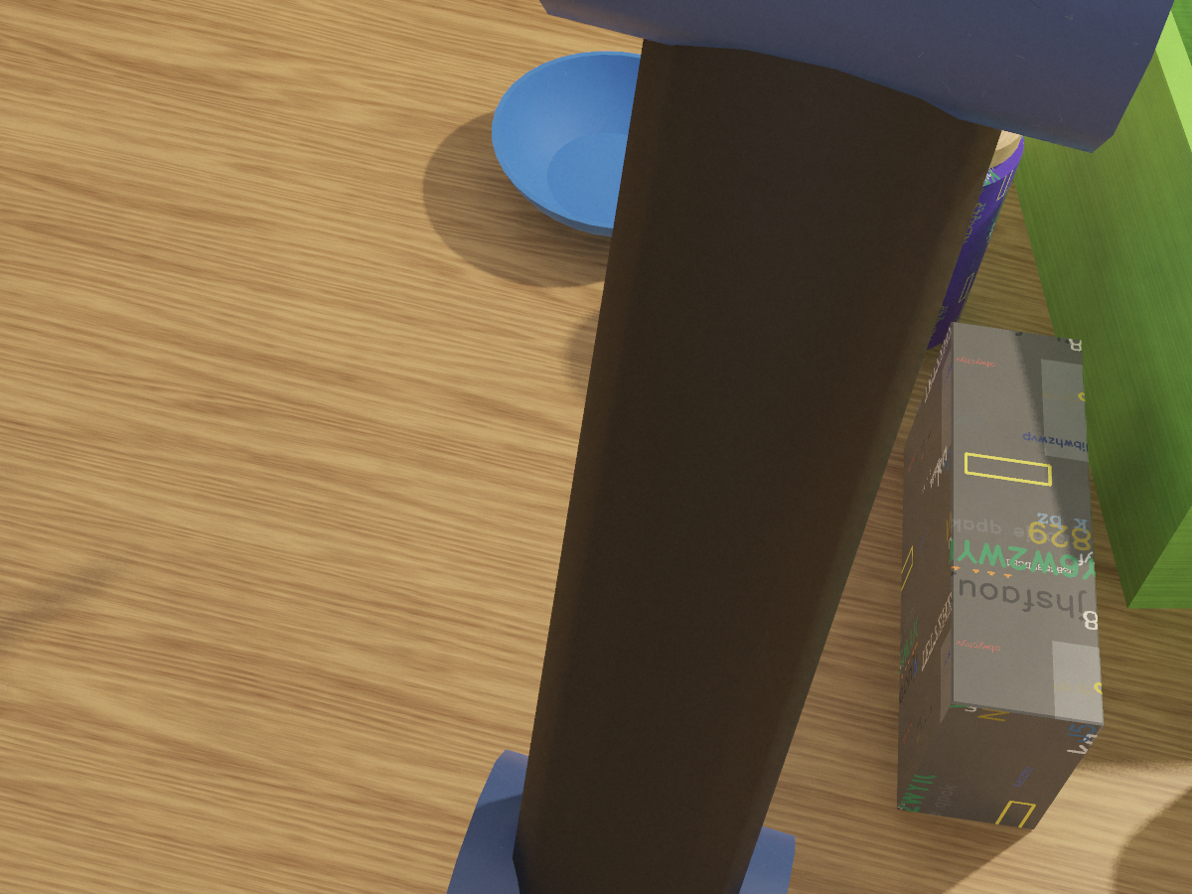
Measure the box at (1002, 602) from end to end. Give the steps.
Real span: about 21.2 cm
Edge pixels: (998, 824), (1008, 330)
Apparent span = sqrt((1008 - 998)^2 + (824 - 330)^2) = 494 px
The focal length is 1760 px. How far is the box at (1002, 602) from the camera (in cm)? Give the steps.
Depth = focal length * real span / apparent span = 1760 * 21.2 / 494 = 75.5 cm
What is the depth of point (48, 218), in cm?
89.3
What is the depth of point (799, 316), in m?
0.329
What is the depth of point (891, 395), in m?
0.358
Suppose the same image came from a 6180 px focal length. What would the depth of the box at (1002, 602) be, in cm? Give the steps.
Depth = focal length * real span / apparent span = 6180 * 21.2 / 494 = 265.2 cm
